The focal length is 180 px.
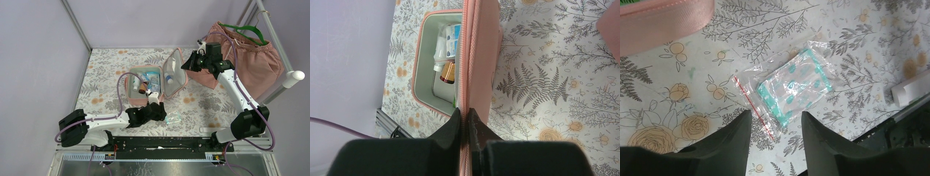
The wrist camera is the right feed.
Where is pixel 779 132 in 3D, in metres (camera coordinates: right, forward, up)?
(0.006, 0.227, -0.056)

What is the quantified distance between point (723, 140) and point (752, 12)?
0.166m

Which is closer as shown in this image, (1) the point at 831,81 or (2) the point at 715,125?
(2) the point at 715,125

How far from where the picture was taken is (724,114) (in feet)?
0.661

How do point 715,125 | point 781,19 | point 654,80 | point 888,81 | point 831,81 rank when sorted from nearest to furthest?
point 654,80
point 715,125
point 781,19
point 831,81
point 888,81

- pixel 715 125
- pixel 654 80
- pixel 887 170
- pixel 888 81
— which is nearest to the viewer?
pixel 887 170

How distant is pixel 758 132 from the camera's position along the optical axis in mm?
217

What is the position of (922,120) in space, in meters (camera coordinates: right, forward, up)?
(0.268, 0.313, -0.059)

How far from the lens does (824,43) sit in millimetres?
249

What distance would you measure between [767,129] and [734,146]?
12.9 centimetres

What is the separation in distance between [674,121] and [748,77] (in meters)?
0.089

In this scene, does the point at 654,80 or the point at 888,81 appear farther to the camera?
the point at 888,81

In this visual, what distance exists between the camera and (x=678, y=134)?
0.185 metres

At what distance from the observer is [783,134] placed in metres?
0.230

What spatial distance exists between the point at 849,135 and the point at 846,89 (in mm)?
71

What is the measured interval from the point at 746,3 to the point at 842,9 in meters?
0.141

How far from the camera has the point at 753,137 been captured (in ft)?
0.705

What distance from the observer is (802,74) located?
0.764ft

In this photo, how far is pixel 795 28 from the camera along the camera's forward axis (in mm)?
231

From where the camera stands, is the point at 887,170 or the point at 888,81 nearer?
the point at 887,170

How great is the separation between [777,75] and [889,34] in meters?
0.217

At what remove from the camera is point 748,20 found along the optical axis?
20.8cm

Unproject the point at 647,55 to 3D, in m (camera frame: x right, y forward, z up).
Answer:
(-0.121, 0.173, 0.031)
